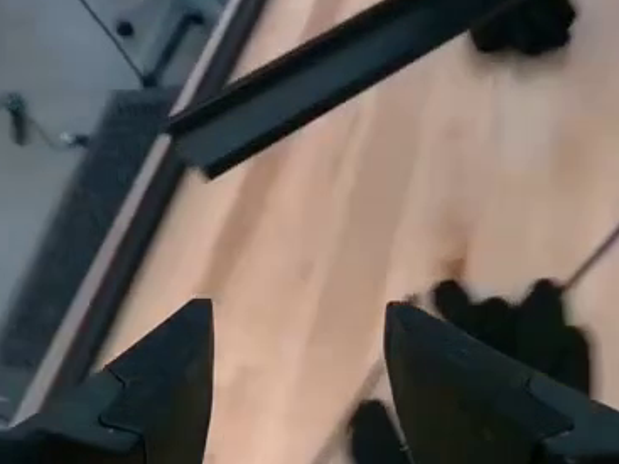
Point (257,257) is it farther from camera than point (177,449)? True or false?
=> True.
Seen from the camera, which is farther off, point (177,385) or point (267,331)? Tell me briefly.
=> Farther: point (267,331)
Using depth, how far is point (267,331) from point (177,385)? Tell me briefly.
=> They're about 0.289 meters apart.
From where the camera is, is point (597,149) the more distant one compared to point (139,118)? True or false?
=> False.
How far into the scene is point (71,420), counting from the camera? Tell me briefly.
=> Roughly 0.058 meters.
